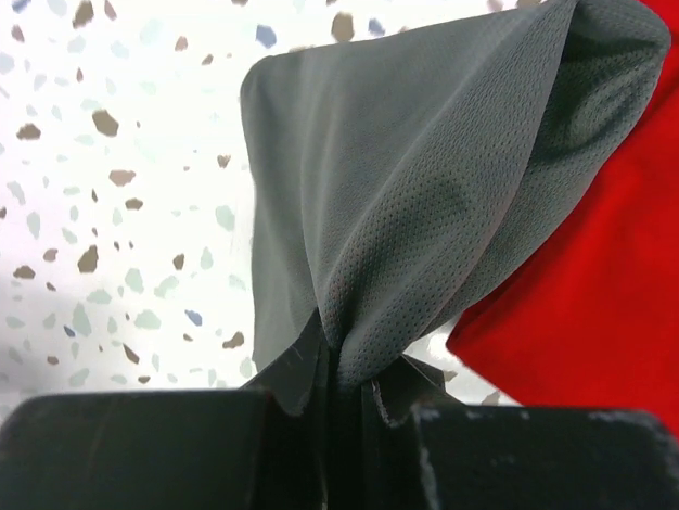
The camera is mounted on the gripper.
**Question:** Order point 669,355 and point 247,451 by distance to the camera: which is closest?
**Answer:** point 247,451

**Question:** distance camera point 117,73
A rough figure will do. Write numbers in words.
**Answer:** twenty-nine centimetres

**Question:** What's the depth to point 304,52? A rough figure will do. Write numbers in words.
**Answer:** twenty-five centimetres

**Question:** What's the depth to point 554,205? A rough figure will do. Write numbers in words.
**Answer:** thirteen centimetres

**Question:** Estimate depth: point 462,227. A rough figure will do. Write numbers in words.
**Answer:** nine centimetres

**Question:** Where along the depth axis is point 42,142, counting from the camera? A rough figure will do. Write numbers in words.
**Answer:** thirty-one centimetres

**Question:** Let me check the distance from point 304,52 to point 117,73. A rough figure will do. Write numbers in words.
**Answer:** fourteen centimetres

